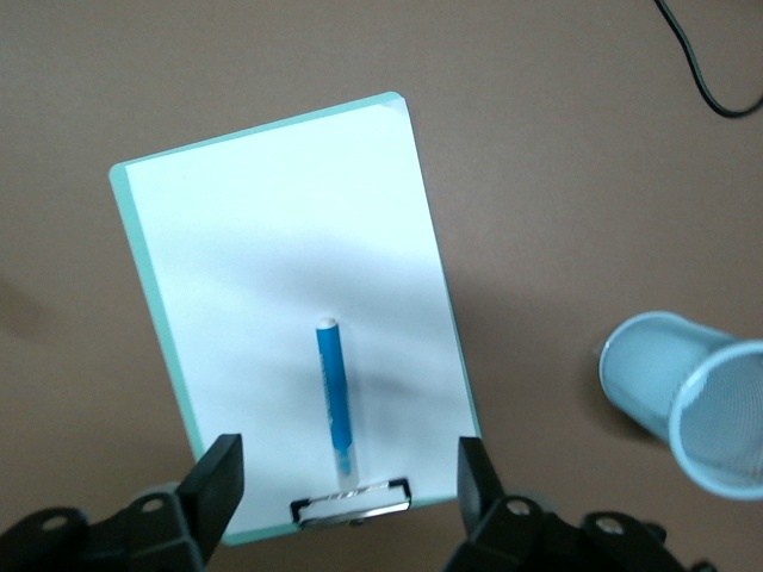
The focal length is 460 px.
How far does the blue marker lie from the point of view of this shot? (Unit: inches) No need to be exact. 13 inches
how wide the clipboard is? (Unit: inches) No need to be exact. 9 inches
How far from the camera would you say the clipboard is? (Unit: inches) No need to be exact. 14 inches
